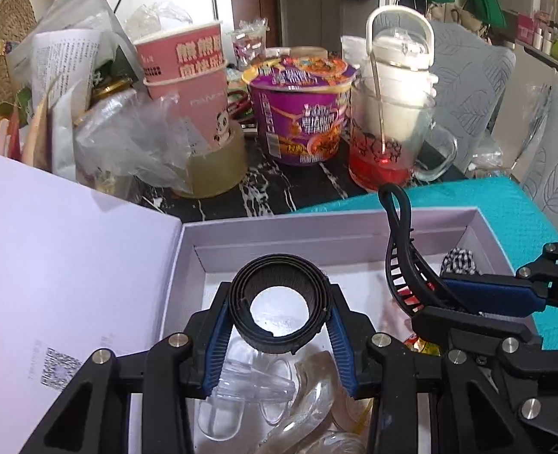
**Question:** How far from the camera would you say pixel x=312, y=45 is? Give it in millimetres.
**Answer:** 2519

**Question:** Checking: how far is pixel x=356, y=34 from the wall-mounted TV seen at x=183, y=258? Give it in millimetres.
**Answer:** not in this picture

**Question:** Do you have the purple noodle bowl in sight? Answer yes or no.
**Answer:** yes

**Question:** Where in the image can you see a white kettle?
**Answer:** x=403, y=59

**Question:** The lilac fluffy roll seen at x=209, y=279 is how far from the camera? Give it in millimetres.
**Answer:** not visible

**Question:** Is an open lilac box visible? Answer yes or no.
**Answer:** yes

